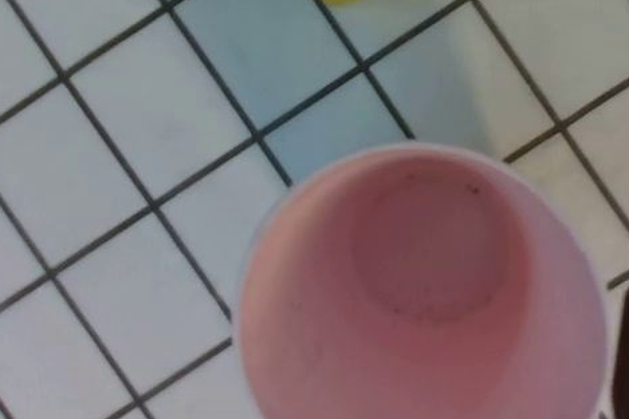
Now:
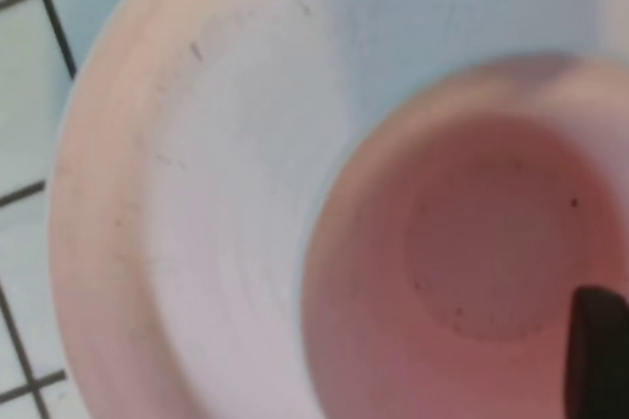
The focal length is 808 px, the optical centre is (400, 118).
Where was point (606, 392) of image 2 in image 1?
on the gripper
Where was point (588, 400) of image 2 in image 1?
on the gripper
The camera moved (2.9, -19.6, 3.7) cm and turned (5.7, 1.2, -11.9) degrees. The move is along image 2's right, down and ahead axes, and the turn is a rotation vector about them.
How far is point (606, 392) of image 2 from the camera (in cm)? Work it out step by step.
Same point in image 1: it moves with the camera, so can't triangulate
Depth by eye ≈ 8.0 cm
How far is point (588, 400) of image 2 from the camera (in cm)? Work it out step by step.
Same point in image 1: it moves with the camera, so can't triangulate
Depth by eye ≈ 7.8 cm
